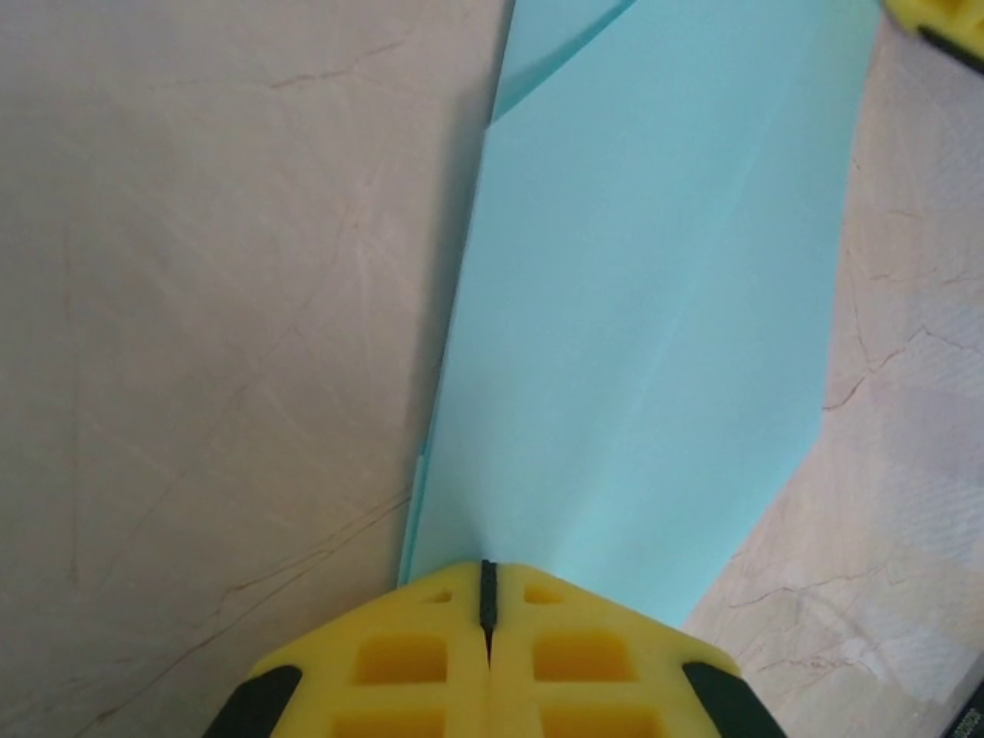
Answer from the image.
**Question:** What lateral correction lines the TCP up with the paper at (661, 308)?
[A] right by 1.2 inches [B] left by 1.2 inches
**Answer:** A

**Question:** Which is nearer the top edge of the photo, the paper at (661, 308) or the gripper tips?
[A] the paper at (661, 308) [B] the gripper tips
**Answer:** A

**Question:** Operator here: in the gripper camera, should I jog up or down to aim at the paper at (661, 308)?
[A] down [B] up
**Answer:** B

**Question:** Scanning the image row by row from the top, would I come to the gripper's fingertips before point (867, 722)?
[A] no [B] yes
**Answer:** B

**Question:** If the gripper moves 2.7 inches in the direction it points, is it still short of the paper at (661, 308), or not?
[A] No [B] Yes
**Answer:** A

